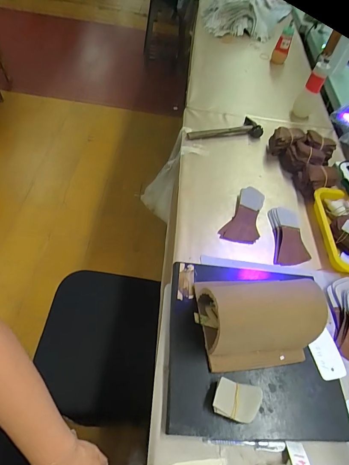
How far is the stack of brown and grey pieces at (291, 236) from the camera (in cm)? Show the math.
Edges: (285, 208), (293, 266)
True span across the view ≈ 14.3 cm
Span in pixels = √((293 - 285)² + (266 - 208)²) = 59 px
Focal length ≈ 300 px
Distance from the camera = focal length × true span / span in pixels = 300 × 14.3 / 59 = 72.7 cm
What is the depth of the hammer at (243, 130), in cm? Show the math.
Edges: (186, 133), (263, 131)
True span across the view ≈ 24.3 cm
Span in pixels = √((263 - 186)² + (133 - 131)²) = 77 px
Distance from the camera = focal length × true span / span in pixels = 300 × 24.3 / 77 = 94.7 cm
